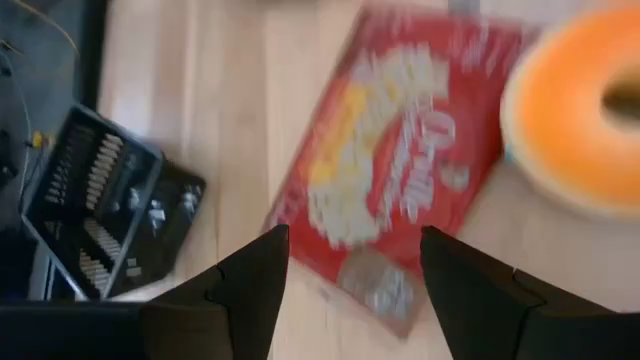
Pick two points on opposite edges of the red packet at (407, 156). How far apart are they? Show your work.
Physical size ≈ 10.8 cm
Edge pixels: (315, 114), (478, 189)
Size in the image = √((478 − 315)² + (189 − 114)²) = 179 px
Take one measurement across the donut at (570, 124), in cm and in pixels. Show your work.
Physical size ≈ 7.4 cm
Edge pixels: (570, 22), (570, 204)
Size in the image = 204 − 22 = 182 px
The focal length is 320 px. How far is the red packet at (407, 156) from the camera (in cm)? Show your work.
Depth = focal length × physical size ÷ size in the image = 320 × 10.8 ÷ 179 = 19.3 cm
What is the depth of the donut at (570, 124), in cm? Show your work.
Depth = focal length × physical size ÷ size in the image = 320 × 7.4 ÷ 182 = 13.0 cm
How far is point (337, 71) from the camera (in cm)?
21.5
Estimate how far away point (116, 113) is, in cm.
35.3
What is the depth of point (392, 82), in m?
0.193
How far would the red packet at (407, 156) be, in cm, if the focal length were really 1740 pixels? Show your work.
Depth = focal length × physical size ÷ size in the image = 1740 × 10.8 ÷ 179 = 105.0 cm
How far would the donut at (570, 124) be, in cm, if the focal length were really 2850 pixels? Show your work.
Depth = focal length × physical size ÷ size in the image = 2850 × 7.4 ÷ 182 = 115.9 cm
